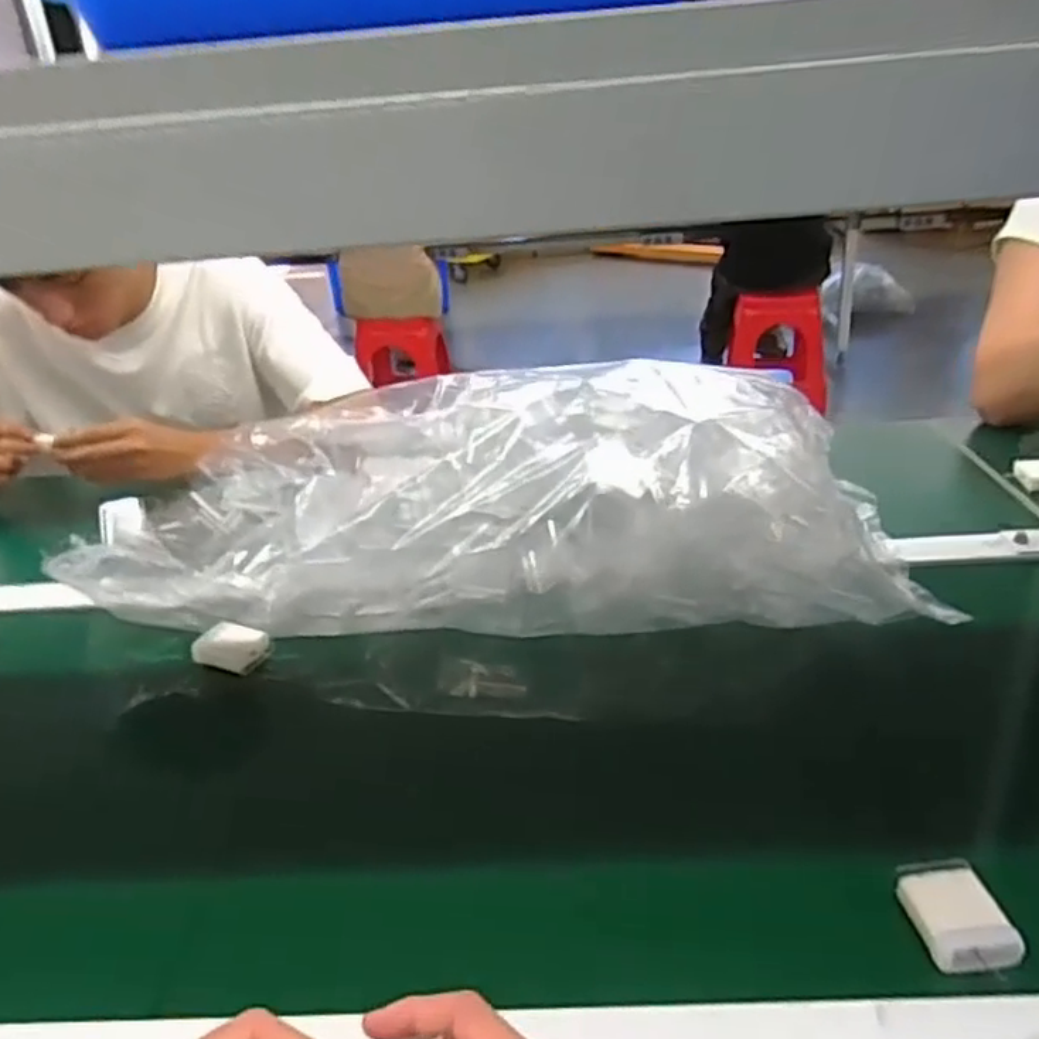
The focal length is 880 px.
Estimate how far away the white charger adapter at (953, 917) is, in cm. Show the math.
Opposite edges: (929, 865), (990, 972)
True size: about 6.4 cm
Size in pixels = sqrt((990 - 929)^2 + (972 - 865)^2) = 123 px
Distance from the camera = focal length * true size / size in pixels = 880 * 6.4 / 123 = 45.8 cm
